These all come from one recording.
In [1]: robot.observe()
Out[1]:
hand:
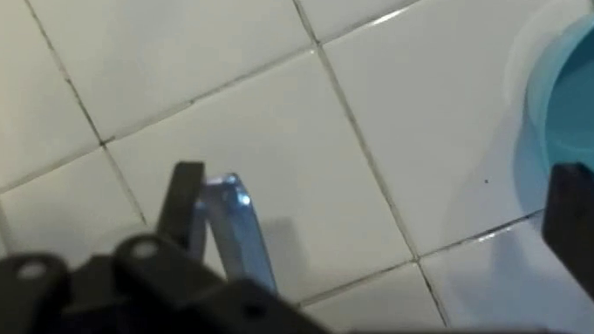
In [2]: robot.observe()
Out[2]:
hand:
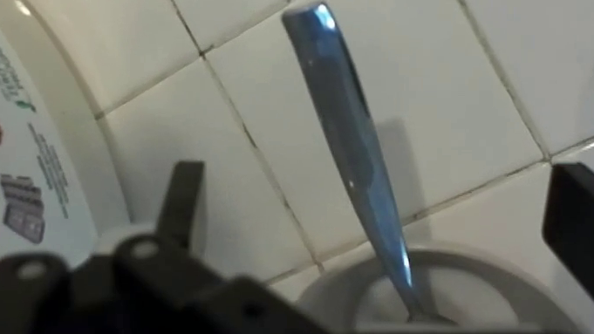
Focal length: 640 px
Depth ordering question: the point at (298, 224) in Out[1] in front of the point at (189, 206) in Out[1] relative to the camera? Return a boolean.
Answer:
False
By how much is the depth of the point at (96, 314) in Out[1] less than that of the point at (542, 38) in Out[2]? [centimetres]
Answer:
14.9cm
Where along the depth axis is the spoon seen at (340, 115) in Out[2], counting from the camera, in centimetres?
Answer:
Approximately 19.9cm
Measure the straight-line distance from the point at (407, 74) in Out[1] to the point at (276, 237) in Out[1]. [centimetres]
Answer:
Approximately 9.8cm
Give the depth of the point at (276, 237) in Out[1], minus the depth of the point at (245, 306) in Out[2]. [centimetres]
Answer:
21.3cm
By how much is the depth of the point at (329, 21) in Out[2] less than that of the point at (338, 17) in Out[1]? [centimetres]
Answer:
8.8cm
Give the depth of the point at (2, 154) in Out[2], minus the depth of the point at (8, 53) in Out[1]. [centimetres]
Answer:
-5.9cm
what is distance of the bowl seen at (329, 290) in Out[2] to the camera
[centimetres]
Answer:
Approximately 30.8cm
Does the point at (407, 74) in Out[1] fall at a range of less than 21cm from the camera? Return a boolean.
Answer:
False
